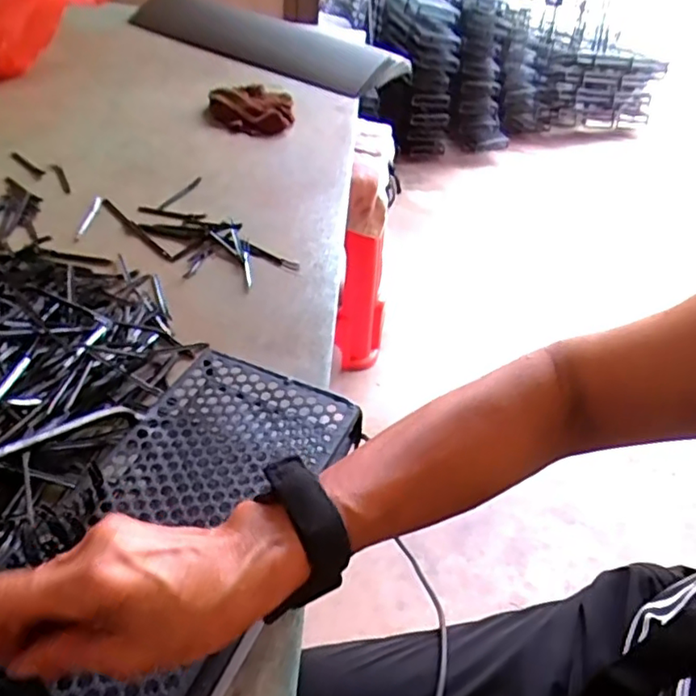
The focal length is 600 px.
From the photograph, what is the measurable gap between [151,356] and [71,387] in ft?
0.318

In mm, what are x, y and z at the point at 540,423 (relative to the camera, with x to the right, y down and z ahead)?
(109, 43, 341)

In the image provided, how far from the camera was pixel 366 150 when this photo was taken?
1156mm

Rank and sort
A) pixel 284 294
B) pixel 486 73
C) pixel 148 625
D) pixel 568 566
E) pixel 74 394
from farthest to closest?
1. pixel 486 73
2. pixel 568 566
3. pixel 284 294
4. pixel 74 394
5. pixel 148 625

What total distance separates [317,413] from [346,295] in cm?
81.8

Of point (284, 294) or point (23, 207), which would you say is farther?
point (23, 207)

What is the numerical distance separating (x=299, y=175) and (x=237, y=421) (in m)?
0.499

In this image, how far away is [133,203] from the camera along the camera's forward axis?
79.9cm

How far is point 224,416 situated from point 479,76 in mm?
1604

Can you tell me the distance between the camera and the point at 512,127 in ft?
6.645

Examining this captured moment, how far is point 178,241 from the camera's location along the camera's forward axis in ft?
2.467

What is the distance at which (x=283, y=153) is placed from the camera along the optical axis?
912mm

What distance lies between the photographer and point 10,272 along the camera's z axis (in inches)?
25.09

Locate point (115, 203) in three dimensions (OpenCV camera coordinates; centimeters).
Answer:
(-30.7, -19.2, 80.0)

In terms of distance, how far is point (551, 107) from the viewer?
209.8 centimetres

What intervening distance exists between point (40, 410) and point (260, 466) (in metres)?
0.207

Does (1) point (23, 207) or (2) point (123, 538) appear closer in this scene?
(2) point (123, 538)

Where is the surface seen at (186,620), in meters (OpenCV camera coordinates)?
(-0.070, 0.117, 0.260)

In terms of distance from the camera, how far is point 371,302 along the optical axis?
1293 millimetres

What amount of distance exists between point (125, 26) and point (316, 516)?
124.7 centimetres

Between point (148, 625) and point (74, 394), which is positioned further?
point (74, 394)

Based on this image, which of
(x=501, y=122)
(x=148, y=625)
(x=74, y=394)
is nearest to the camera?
(x=148, y=625)

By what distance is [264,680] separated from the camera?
16.06 inches
